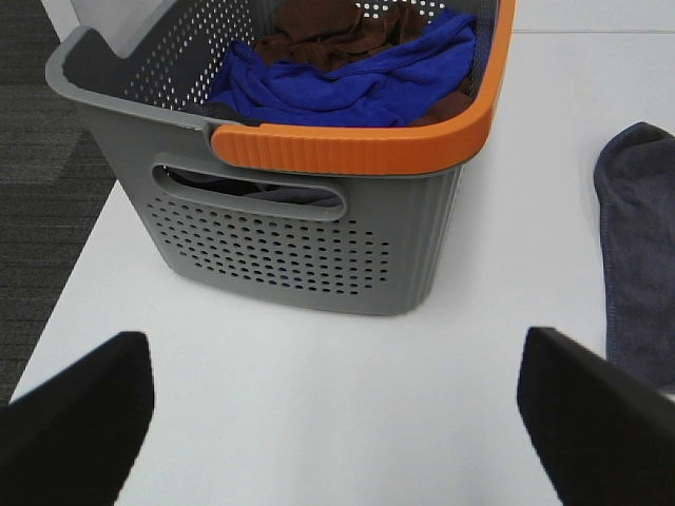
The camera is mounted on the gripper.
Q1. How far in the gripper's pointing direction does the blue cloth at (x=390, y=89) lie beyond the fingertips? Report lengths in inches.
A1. 16.9

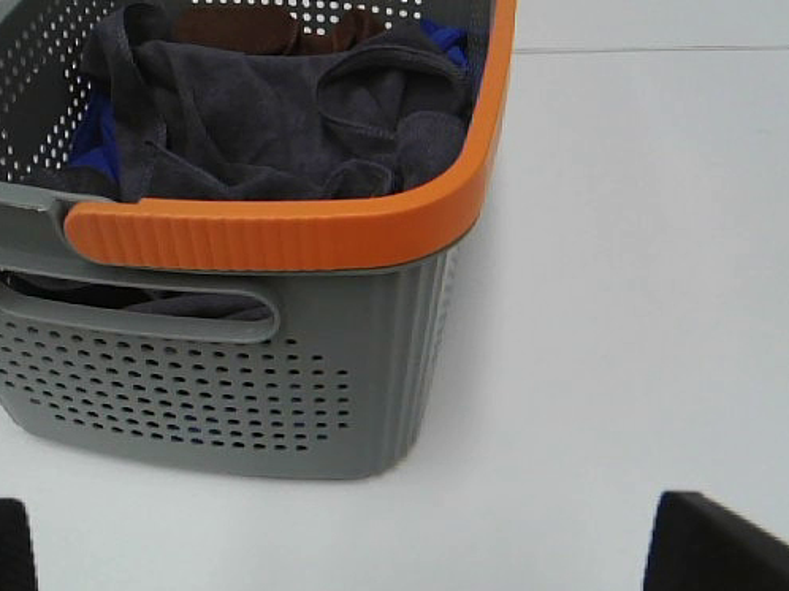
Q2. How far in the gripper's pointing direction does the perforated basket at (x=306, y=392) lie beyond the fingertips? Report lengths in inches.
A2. 8.2

